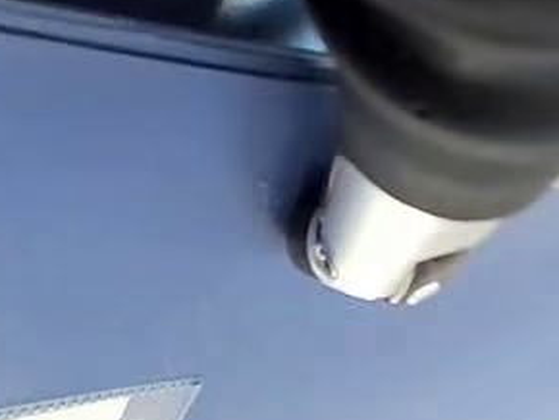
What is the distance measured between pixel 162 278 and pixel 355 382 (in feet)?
0.241

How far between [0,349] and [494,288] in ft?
0.368

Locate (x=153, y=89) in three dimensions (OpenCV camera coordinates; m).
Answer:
(-0.017, -0.016, 0.075)

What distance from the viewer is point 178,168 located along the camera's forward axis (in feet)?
0.280

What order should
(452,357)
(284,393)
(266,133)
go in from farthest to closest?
1. (452,357)
2. (284,393)
3. (266,133)

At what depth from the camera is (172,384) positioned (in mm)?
119

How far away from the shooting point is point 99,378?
108 millimetres

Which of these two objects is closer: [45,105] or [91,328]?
[45,105]

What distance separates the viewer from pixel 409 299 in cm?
10.7

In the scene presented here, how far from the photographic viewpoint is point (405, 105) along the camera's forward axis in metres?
0.067

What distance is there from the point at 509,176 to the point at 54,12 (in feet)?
0.196

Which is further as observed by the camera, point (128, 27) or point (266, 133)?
point (266, 133)

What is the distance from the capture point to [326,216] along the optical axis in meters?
0.100

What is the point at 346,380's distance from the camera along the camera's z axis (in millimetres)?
151

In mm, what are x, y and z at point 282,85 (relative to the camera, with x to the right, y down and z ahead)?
(0, -18, 85)

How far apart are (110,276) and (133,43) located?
0.040 metres

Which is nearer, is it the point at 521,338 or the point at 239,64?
the point at 239,64

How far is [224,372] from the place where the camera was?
12.5 centimetres

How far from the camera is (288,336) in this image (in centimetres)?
12.6

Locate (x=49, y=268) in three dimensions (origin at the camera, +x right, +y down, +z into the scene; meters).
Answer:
(-0.035, 0.009, 0.086)

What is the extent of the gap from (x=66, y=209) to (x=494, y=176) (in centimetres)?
5.7

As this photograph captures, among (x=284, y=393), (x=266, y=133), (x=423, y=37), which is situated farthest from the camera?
(x=284, y=393)

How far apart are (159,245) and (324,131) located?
3.2 cm
